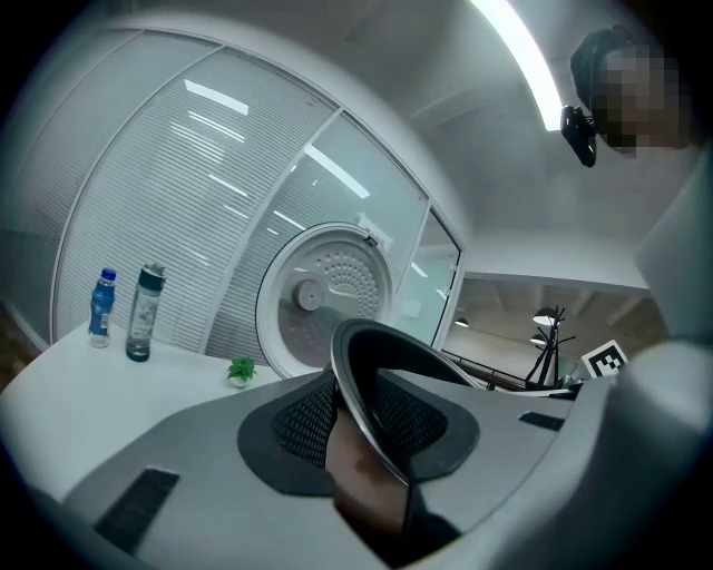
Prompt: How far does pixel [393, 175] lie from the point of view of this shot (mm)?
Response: 1209

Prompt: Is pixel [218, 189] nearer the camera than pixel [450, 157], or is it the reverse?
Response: pixel [218, 189]

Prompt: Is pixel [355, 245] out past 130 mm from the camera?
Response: yes

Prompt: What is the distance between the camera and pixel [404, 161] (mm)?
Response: 1229

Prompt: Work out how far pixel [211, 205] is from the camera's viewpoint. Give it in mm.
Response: 611

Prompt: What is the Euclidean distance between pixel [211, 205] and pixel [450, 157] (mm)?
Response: 2400

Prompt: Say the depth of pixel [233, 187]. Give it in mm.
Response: 653

